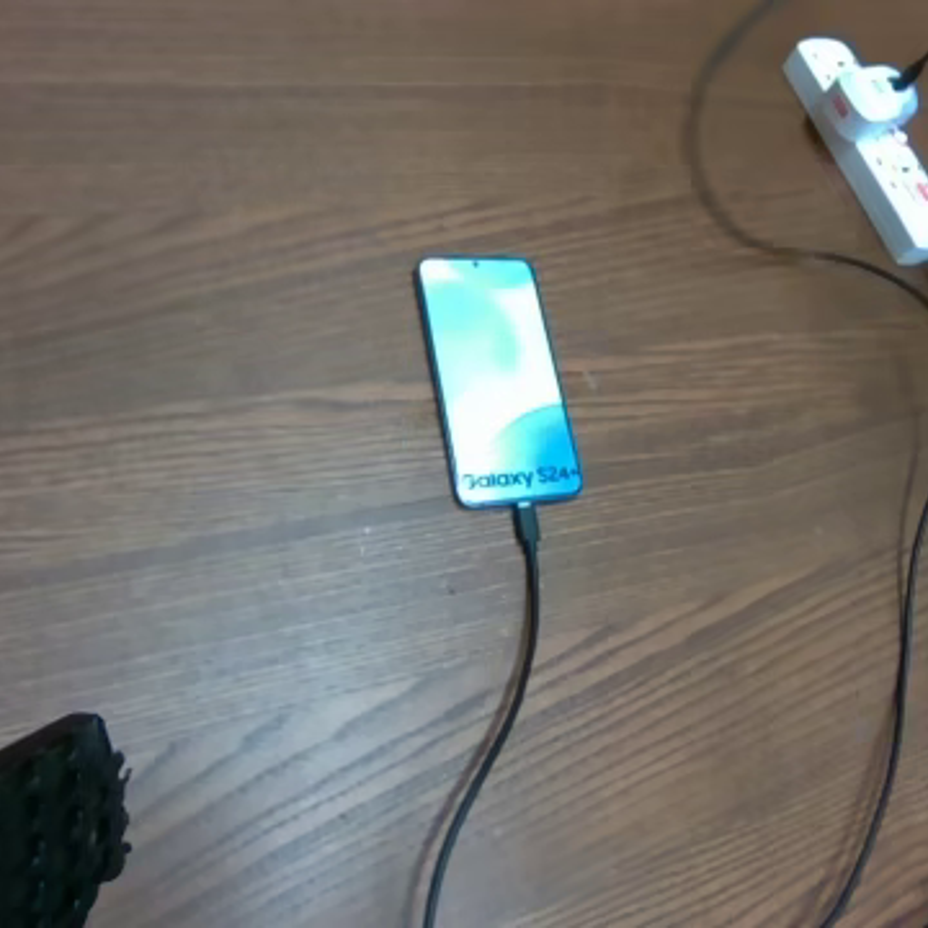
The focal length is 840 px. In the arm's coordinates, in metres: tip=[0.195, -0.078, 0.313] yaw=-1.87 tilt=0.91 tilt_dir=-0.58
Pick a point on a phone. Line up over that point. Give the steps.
Phone: pixel (511, 449)
Where the gripper would land: (275, 806)
Error right in the image ~ 0.106 m
Error up in the image ~ 0.190 m
Image right, in the arm's axes = (cos(yaw), sin(yaw)) = (cos(-1.87), sin(-1.87)) = (-0.295, -0.956)
Image up, in the arm's axes = (-sin(yaw), cos(yaw)) = (0.956, -0.295)
Move = error right * image right + error up * image up = 0.106 * (-0.295, -0.956) + 0.190 * (0.956, -0.295) = (0.150, -0.157) m
New position = tip + move = (0.195, -0.078) + (0.150, -0.157) = (0.345, -0.235) m
Length of the move = sqrt(0.150**2 + (-0.157)**2) = 0.217 m
Lined up to begin with (within 0.02 m)? 0.217 >= 0.02, so no
